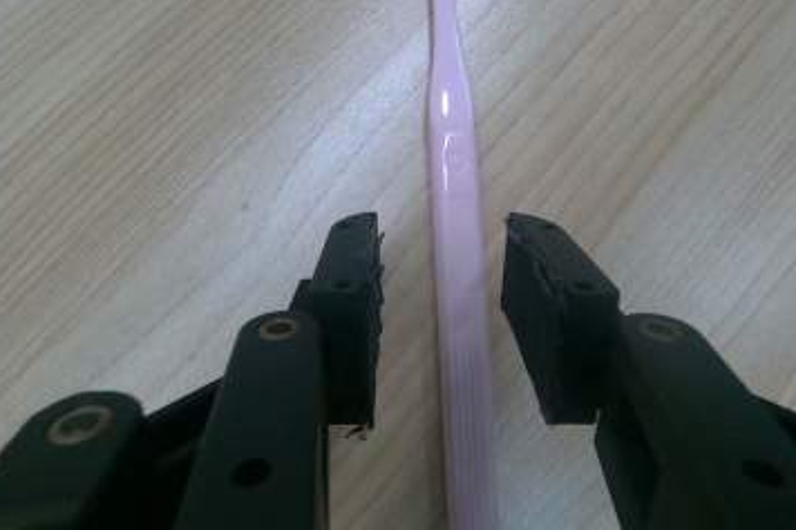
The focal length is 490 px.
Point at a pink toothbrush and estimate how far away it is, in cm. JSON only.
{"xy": [468, 457], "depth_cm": 12.3}
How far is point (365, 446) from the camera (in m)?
0.125
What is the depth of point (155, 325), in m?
0.122
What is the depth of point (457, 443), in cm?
12.3
